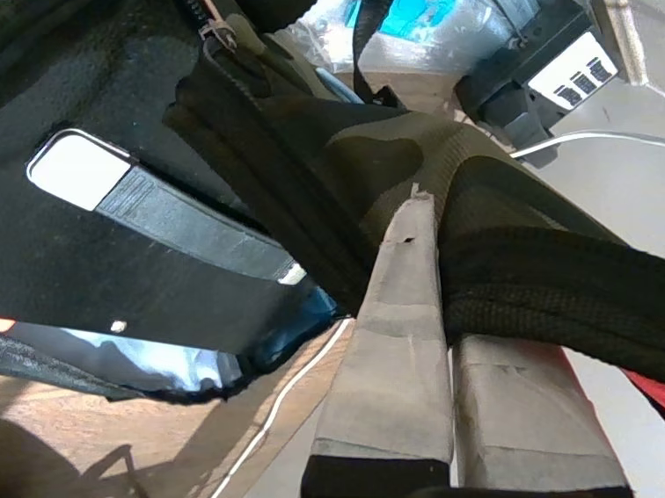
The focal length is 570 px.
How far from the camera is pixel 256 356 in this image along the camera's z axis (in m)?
0.388

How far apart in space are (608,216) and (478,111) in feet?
0.817

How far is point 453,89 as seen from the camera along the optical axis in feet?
2.002

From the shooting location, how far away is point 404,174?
0.151 metres

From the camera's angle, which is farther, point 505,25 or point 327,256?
point 505,25

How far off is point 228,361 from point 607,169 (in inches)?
22.40

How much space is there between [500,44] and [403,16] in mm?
137

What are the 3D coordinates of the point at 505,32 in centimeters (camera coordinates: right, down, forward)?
(17.2, -21.6, 55.2)

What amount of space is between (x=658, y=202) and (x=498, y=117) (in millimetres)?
247

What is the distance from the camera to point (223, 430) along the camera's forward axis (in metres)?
0.815

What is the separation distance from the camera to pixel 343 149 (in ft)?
0.531

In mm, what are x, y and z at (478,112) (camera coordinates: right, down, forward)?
(154, -144, 587)

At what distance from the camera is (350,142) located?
16.4 centimetres

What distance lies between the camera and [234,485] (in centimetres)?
96.7

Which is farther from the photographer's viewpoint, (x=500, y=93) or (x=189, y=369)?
(x=500, y=93)

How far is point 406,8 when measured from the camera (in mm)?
478

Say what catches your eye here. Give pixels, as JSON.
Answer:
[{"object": "case", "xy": [43, 273]}]
